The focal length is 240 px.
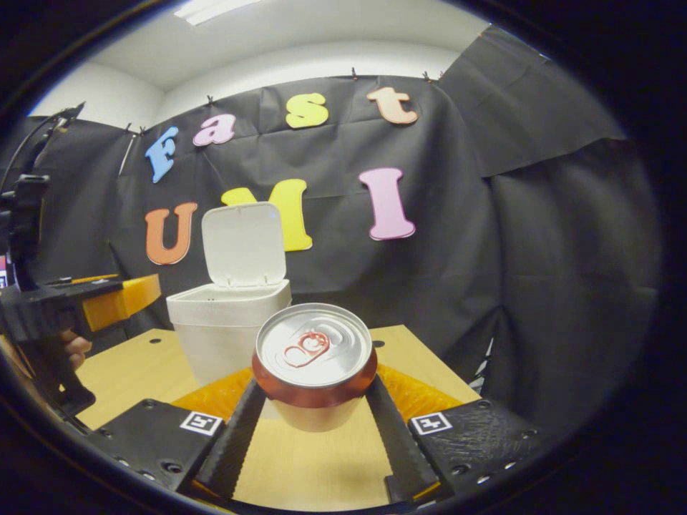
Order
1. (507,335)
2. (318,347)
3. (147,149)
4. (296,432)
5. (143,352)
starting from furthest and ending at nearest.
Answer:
(147,149) > (507,335) > (143,352) > (296,432) > (318,347)

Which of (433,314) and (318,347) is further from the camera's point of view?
(433,314)

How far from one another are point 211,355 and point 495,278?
0.961 m

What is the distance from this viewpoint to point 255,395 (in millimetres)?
94

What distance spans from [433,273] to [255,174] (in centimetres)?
82.5

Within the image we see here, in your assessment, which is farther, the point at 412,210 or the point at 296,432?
the point at 412,210

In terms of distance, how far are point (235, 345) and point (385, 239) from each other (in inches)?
24.69

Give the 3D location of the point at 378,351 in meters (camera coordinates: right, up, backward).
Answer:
(0.112, -0.321, -0.634)

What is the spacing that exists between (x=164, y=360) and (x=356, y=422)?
0.640 metres

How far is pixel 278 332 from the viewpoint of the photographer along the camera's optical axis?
108 millimetres

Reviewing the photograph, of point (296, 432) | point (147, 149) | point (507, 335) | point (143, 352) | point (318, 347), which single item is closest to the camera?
point (318, 347)

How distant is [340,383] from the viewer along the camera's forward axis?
9.0 centimetres

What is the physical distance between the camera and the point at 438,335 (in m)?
0.807

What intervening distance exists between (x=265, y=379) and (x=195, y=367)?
1.109ft

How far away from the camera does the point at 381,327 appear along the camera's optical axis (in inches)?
32.95

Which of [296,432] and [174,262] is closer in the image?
[296,432]

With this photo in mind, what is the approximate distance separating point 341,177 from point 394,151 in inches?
9.74

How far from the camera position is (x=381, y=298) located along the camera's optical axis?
0.826m

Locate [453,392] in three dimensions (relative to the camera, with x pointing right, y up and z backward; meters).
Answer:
(0.250, -0.323, -0.369)

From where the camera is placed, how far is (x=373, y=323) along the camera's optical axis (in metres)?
0.839

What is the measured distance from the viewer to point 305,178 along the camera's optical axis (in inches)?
32.63

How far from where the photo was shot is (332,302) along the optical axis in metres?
0.819

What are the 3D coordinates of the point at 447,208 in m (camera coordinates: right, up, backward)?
(0.396, 0.210, -0.781)
